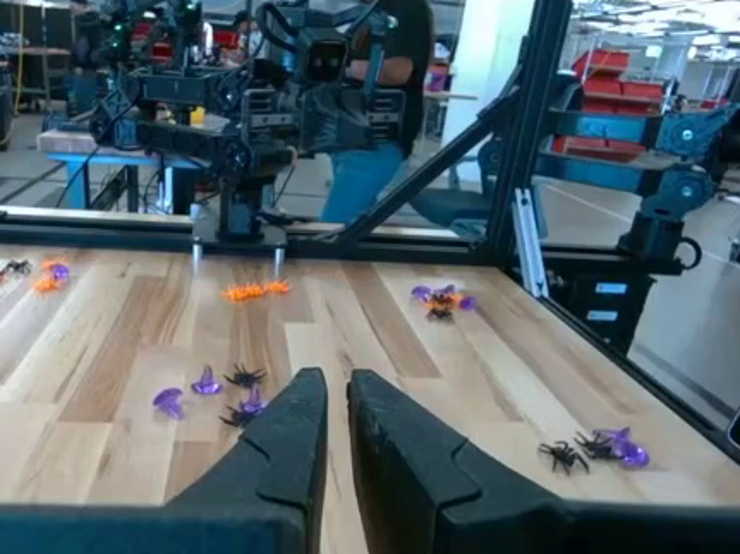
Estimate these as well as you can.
In standard image coordinates, is the x value of the black spider at 565,457 greater than half the image width?
yes
Poking the tiny purple trinket at 206,388 so it moves toward the image's vertical centre line: left or right side?
left
Suppose the picture is spun 180°: on which side of the small purple trinket at 163,402 does the black spider at 565,457 land, left or right?
left
